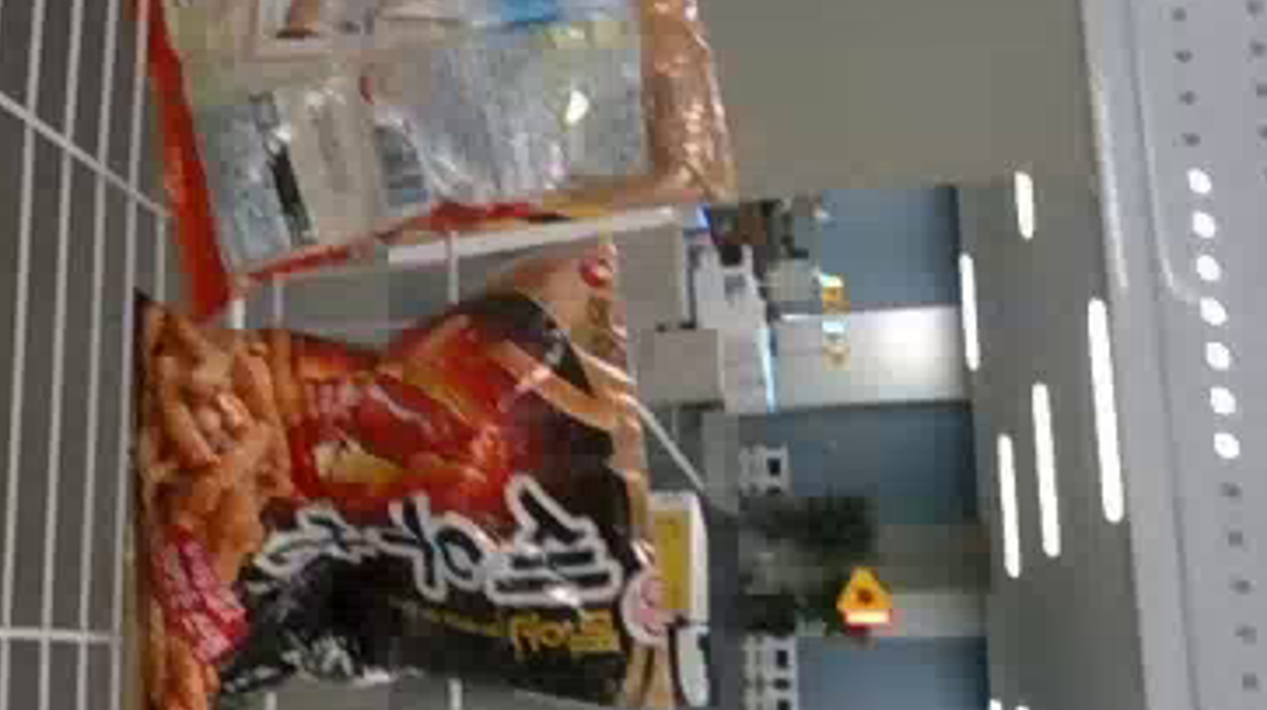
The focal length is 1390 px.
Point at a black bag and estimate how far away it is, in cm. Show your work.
Location: (397, 494)
Endpoints: (134, 518), (647, 476)
Span in pixels = sqrt((647 - 134)^2 + (518 - 476)^2) = 515 px
True span: about 17.7 cm
Depth = focal length * true span / span in pixels = 1390 * 17.7 / 515 = 47.8 cm
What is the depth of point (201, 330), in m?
0.507
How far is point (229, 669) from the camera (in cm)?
47.6
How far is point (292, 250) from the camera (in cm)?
50.8
